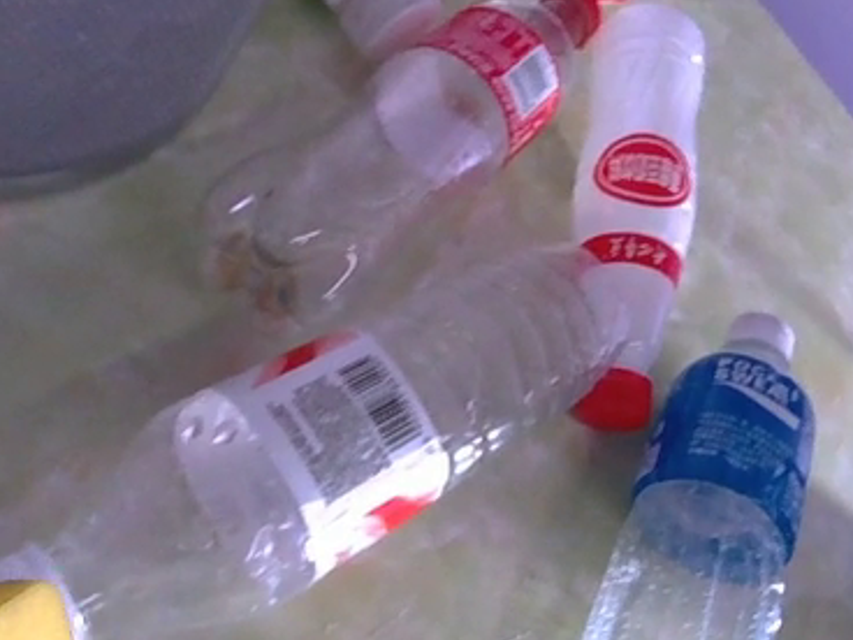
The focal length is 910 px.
<question>To carry the red-white bottle at pixel column 325, row 451 over to the blue-labelled bottle at pixel column 696, row 543, should the arm head toward the right side of the frame?</question>
<answer>Yes.</answer>
<question>If the robot grabbed at the view's centre and missed the blue-labelled bottle at pixel column 696, row 543, on which side of the blue-labelled bottle at pixel column 696, row 543 did that attempt land, left or right?</question>
<answer>Left.</answer>
